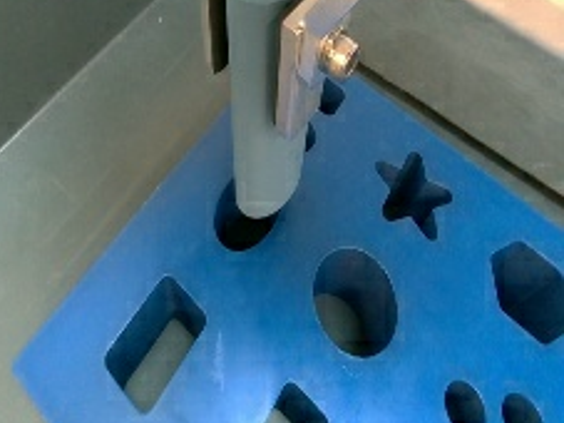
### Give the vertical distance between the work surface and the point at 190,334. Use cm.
0.0 cm

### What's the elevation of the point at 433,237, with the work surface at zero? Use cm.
4.4 cm

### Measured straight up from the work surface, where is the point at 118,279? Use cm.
4.8 cm

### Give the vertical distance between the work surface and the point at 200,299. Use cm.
4.8 cm

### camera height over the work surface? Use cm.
23.3 cm

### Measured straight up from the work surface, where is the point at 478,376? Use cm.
4.7 cm

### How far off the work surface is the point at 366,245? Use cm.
4.8 cm

